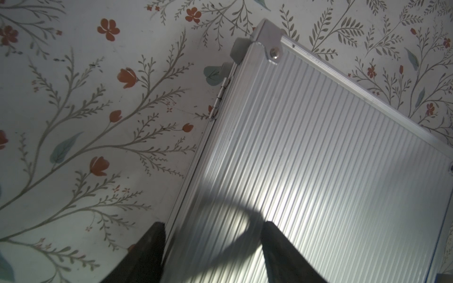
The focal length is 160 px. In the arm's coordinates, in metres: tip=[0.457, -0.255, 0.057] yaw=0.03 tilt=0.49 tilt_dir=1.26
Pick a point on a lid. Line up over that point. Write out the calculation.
Lid: pixel (318, 171)
Going straight down, the gripper lands at: (218, 229)
Error right in the picture ≈ 0.064 m
Error up in the picture ≈ 0.031 m
Picture right, in the arm's axes = (cos(yaw), sin(yaw)) = (cos(0.03), sin(0.03)) = (1.000, 0.030)
Picture up, in the arm's axes = (-sin(yaw), cos(yaw)) = (-0.030, 1.000)
Move = error right * picture right + error up * picture up = 0.064 * (1.000, 0.030) + 0.031 * (-0.030, 1.000) = (0.063, 0.033) m
New position = tip + move = (0.457, -0.255) + (0.063, 0.033) = (0.520, -0.222) m
Distance to move = sqrt(0.063^2 + 0.033^2) = 0.071 m
Lined up before the move (within 0.02 m)? 0.071 >= 0.02, so no
